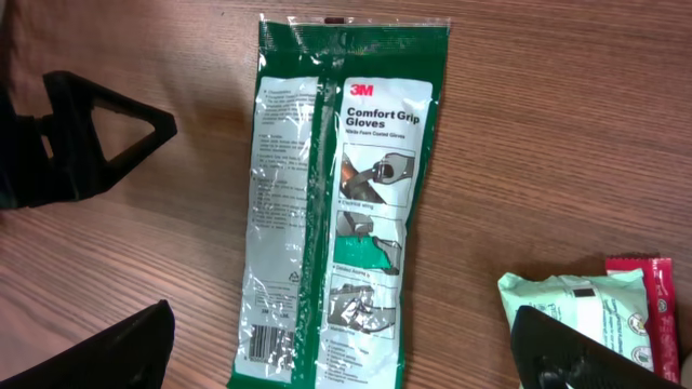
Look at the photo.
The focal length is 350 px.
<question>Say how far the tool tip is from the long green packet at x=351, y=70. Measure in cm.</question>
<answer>~19.5 centimetres.</answer>
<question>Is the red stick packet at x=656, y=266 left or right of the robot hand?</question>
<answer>Right.</answer>
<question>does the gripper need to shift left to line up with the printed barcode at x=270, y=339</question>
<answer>Yes.</answer>
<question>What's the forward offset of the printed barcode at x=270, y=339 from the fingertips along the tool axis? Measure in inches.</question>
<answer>~5.1 inches.</answer>
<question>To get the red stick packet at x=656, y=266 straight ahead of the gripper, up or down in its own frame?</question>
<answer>Down.</answer>
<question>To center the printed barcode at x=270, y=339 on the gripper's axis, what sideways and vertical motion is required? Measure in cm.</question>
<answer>Left by 5.7 centimetres, down by 14.8 centimetres.</answer>
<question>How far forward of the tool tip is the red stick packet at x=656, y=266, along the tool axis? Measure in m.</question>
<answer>~0.101 metres.</answer>
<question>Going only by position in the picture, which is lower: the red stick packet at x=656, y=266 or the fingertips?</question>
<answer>The fingertips.</answer>
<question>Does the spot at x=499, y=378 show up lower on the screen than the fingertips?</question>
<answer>Yes.</answer>
